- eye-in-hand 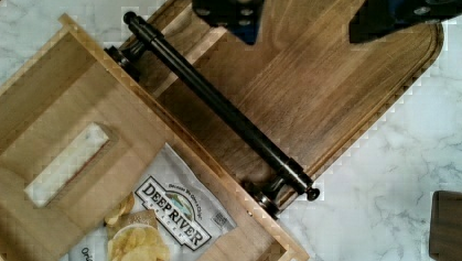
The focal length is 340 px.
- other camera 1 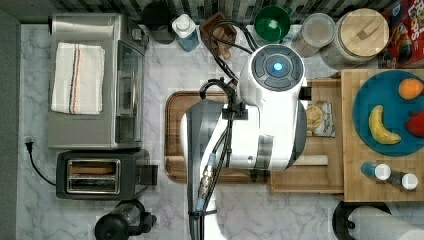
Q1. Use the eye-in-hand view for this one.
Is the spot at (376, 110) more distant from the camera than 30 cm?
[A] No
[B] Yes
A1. [B]

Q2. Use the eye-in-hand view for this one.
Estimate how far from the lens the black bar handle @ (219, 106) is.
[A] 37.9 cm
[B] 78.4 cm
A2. [A]

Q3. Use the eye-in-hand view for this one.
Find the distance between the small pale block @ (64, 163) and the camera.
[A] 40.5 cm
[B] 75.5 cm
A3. [A]

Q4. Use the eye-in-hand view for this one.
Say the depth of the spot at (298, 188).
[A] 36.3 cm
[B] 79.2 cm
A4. [A]

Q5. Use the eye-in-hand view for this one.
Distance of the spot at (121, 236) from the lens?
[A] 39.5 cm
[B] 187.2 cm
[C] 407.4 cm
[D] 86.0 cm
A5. [A]

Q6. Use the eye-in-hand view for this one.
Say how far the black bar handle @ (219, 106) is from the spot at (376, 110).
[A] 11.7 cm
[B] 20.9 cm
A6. [B]

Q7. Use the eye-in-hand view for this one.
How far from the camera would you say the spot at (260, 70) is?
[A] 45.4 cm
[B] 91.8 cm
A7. [A]

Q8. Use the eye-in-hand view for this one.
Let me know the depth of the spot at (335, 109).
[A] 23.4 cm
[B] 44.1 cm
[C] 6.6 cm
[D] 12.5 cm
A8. [B]

